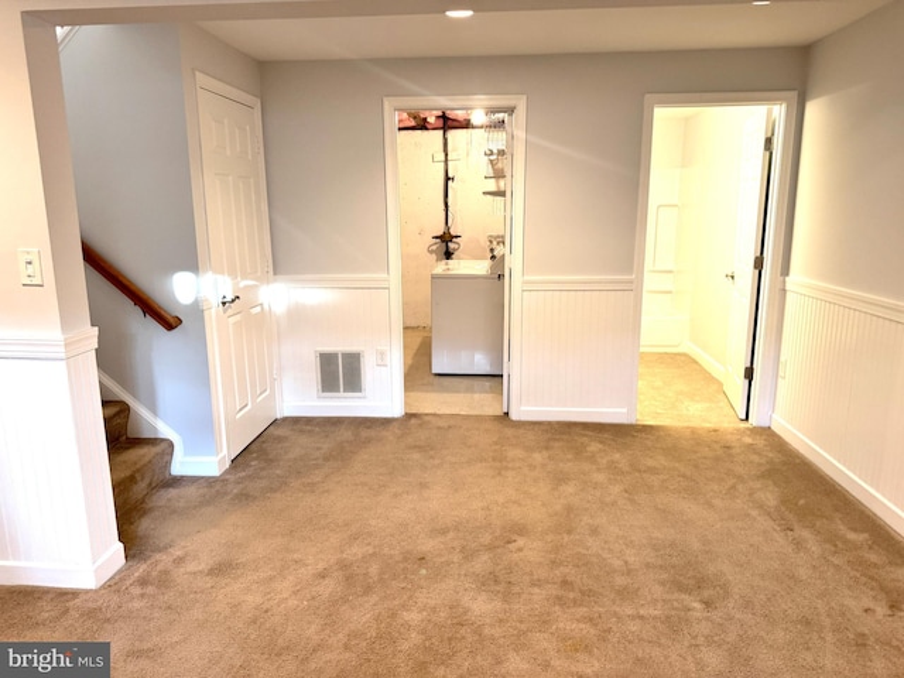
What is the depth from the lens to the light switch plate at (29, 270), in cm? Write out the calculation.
Opposite edges: (28, 248), (32, 287)
Actual size parallel to the image plane: about 12.6 cm
Apparent size = sqrt((32 - 28)^2 + (287 - 248)^2) = 39 px
Focal length: about 610 px
Distance from the camera = focal length * actual size / apparent size = 610 * 12.6 / 39 = 197.1 cm
